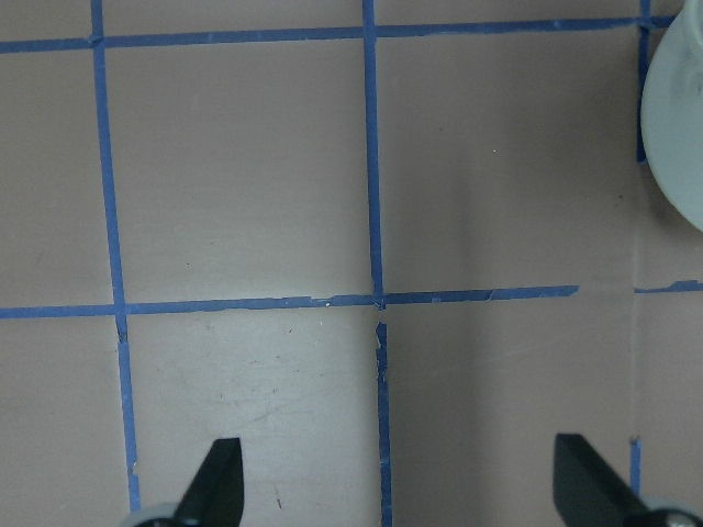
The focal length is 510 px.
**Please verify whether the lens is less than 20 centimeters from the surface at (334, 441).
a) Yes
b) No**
b

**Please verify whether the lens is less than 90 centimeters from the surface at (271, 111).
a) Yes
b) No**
a

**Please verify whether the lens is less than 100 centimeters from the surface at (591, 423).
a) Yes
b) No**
a

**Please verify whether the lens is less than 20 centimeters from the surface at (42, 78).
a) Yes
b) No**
b

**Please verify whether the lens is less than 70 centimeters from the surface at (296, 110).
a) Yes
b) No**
a

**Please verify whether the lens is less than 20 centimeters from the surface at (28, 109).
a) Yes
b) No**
b

